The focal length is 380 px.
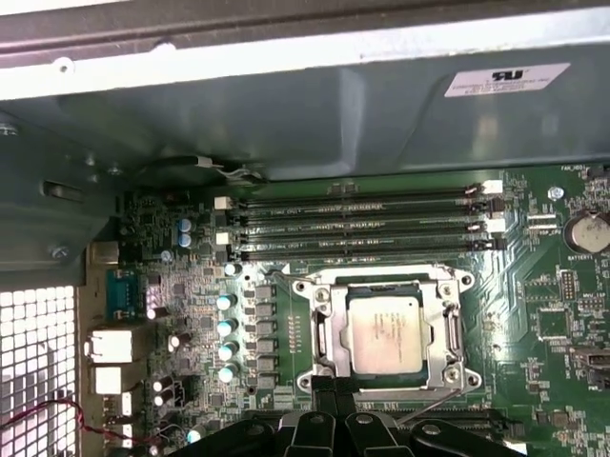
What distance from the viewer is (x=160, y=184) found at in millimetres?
215

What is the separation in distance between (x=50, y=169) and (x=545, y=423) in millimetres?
270

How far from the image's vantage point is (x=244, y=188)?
22.9cm

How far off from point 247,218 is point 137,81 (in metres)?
0.146

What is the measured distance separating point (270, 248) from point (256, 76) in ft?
0.497

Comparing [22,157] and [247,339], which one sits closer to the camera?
[22,157]

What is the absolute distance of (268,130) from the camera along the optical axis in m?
0.150

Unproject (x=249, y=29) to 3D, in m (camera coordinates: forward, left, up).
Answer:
(0.077, 0.012, 0.042)

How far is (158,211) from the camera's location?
0.768 ft

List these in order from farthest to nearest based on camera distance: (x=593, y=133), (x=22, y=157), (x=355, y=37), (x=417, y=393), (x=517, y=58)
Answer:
(x=417, y=393)
(x=593, y=133)
(x=22, y=157)
(x=517, y=58)
(x=355, y=37)

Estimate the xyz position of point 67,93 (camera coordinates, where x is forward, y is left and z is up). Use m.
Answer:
(0.083, 0.053, 0.031)

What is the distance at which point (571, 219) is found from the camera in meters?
0.207

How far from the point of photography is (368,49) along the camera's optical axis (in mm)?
75

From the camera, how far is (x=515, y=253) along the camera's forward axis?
0.211 m

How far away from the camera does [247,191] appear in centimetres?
22.9

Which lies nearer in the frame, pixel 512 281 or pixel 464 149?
pixel 464 149

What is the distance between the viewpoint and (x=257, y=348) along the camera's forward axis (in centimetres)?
21.6

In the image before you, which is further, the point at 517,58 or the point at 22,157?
the point at 22,157

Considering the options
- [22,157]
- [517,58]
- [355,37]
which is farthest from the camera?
[22,157]

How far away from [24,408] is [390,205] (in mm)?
204

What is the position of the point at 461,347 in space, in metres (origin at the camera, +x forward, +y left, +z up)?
(0.207, -0.086, -0.063)

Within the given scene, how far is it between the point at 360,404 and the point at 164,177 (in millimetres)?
167

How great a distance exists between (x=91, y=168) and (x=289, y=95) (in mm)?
107
